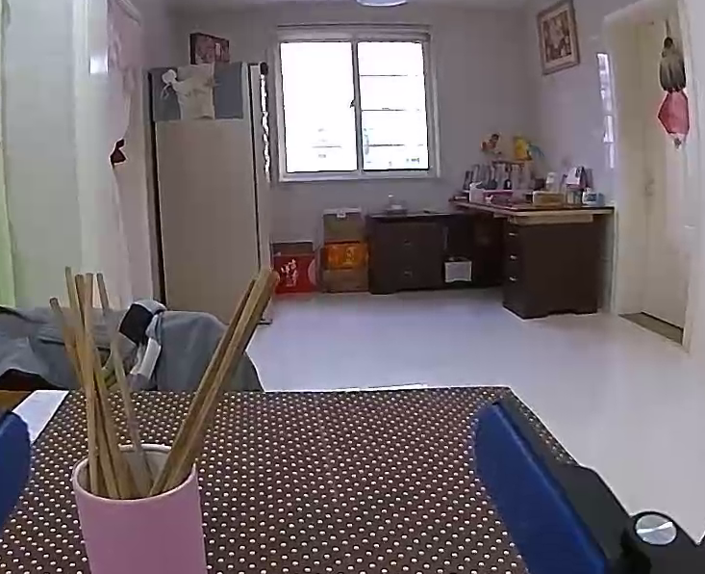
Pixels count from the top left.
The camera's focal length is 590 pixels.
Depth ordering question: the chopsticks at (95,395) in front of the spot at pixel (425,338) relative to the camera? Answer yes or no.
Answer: yes
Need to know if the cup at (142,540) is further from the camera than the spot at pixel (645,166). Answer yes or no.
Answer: no
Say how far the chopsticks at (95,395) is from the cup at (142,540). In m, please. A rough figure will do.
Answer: 0.11 meters
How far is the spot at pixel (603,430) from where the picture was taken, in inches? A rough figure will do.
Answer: 86 inches
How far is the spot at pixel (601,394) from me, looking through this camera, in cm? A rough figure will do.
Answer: 254 centimeters
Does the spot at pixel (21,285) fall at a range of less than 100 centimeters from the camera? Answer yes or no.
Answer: no
